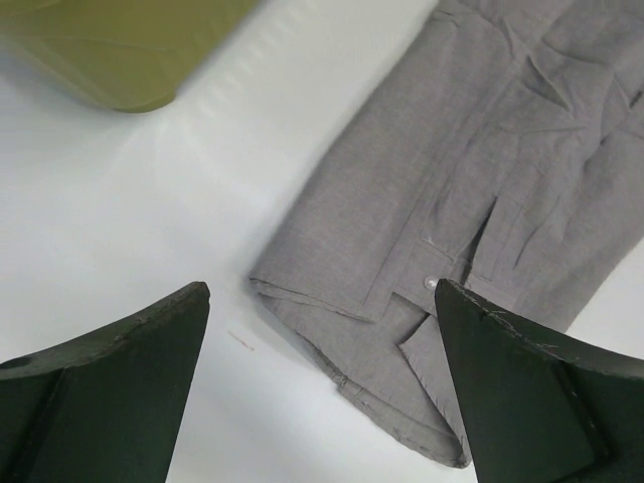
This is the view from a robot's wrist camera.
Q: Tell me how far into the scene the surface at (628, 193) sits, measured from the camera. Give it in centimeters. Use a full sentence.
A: The distance between the lens and the surface at (628, 193) is 33.0 centimeters.
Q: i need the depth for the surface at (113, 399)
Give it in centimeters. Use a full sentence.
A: The distance between the lens and the surface at (113, 399) is 8.2 centimeters.
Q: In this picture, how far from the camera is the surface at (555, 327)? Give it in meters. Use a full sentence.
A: The estimated depth of the surface at (555, 327) from the camera is 0.316 meters.
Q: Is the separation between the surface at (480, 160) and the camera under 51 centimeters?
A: yes
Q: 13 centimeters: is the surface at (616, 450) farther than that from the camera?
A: no
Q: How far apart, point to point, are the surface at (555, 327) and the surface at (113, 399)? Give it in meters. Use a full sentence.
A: The distance of the surface at (555, 327) from the surface at (113, 399) is about 0.332 meters.
